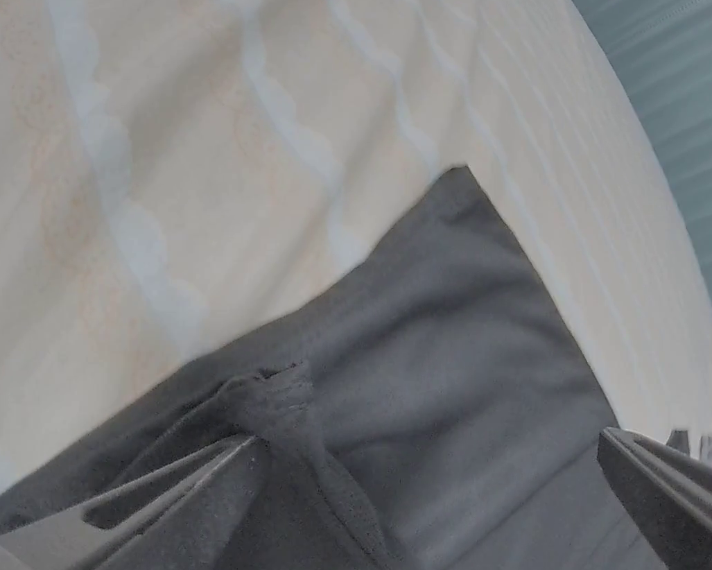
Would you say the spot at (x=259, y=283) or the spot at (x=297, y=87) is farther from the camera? the spot at (x=297, y=87)
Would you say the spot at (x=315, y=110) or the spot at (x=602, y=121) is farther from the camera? the spot at (x=602, y=121)
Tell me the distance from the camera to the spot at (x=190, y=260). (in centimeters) 11.9 centimeters
